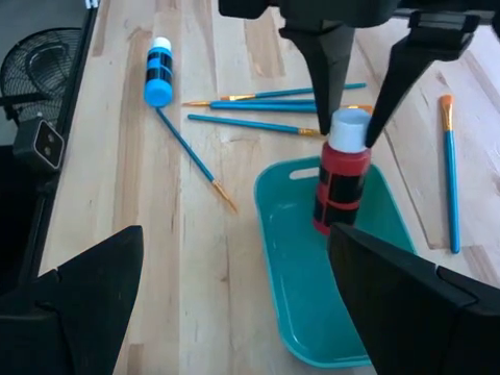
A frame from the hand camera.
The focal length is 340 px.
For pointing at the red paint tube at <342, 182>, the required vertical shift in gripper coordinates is down.
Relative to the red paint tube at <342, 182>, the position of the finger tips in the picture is lower.
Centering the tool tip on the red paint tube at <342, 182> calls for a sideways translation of 3.2 inches right.
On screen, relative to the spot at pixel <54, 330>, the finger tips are higher.
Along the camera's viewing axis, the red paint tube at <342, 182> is 9.3 inches out.
